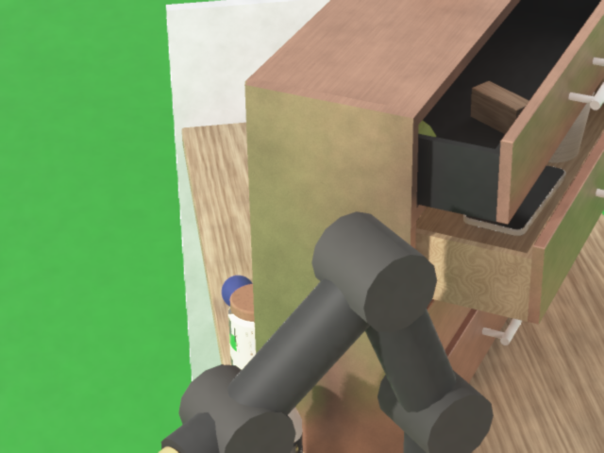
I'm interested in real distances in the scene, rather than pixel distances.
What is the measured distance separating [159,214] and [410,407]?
2014mm

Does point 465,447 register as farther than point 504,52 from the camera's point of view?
No

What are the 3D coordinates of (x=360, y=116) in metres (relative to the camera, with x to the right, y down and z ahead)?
(0.056, -0.106, 1.544)

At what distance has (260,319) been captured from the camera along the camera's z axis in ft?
5.684

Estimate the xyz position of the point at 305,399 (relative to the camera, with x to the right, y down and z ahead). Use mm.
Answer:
(4, 190, 1764)

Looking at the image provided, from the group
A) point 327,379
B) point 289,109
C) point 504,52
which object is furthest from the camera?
point 504,52

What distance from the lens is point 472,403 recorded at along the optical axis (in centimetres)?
157.5

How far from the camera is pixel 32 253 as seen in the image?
3.413 metres

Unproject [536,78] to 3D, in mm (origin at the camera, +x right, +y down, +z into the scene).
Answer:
(265, -167, 1816)

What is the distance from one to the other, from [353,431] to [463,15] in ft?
1.532

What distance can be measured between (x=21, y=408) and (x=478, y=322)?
4.413 feet

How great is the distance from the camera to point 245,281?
2.026 metres

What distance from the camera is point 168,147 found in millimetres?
3788

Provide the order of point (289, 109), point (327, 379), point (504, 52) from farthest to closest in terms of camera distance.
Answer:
point (504, 52) > point (327, 379) > point (289, 109)

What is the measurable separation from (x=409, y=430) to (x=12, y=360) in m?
1.640

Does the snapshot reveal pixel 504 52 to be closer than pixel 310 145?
No

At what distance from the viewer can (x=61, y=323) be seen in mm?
3196

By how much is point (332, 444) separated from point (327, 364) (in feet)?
1.007

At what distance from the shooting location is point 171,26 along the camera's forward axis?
236.0cm

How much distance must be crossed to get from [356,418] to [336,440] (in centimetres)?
4.5

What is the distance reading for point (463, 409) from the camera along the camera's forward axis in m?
1.572

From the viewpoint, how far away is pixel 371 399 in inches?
67.82
